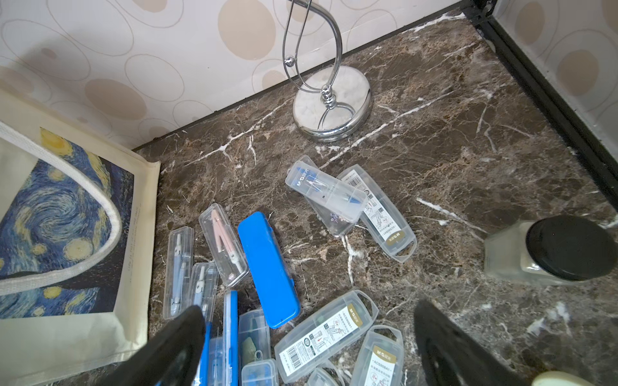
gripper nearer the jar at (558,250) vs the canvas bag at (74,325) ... the jar
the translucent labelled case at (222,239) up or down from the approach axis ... down
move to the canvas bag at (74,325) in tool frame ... left: 304 mm; down: 181 mm; forward: 113 mm
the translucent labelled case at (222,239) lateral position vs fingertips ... left: 147 mm
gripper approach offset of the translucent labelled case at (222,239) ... 230 mm
